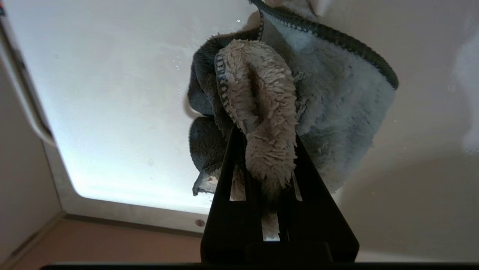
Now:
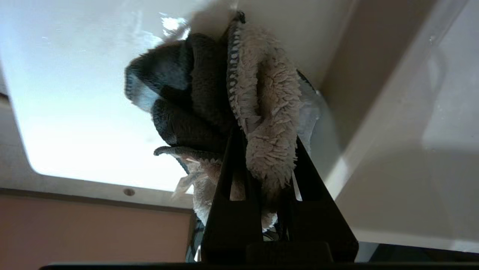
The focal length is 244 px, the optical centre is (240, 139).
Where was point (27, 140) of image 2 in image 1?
[72, 166]
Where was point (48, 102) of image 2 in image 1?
[81, 136]
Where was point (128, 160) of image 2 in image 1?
[142, 180]
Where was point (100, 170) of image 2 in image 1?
[123, 189]
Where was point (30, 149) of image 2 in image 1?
[75, 174]
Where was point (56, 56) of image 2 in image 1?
[81, 101]
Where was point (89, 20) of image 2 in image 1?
[97, 71]
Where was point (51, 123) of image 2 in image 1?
[85, 152]
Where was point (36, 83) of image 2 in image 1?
[71, 122]
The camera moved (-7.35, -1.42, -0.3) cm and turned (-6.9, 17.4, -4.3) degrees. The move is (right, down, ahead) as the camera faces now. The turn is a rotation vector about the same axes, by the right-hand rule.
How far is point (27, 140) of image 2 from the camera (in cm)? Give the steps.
In image 1: (72, 166)
Lens distortion: small
Corrected for the turn = (72, 166) rotated by (6.9, -17.4, 4.3) degrees = (-72, 120)
Shift in x = -72 − 27 = -99 px
Pixels from centre = -72 − 240 = -312 px
Depth = (focal length × move right − pixels from centre × move ahead) ÷ shift = (244 × (-7.35) − (-312) × (-0.3)) ÷ (-99) = (-1793.4 − 93.6) ÷ (-99) = -1887 ÷ (-99) = 19.1 cm
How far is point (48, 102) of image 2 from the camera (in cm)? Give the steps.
In image 1: (81, 136)
Lens distortion: small
Corrected for the turn = (81, 136) rotated by (6.9, -17.4, 4.3) degrees = (-57, 81)
Shift in x = -57 − 48 = -105 px
Pixels from centre = -57 − 240 = -297 px
Depth = (focal length × move right − pixels from centre × move ahead) ÷ shift = (244 × (-7.35) − (-297) × (-0.3)) ÷ (-105) = (-1793.4 − 89.1) ÷ (-105) = -1882.5 ÷ (-105) = 17.9 cm
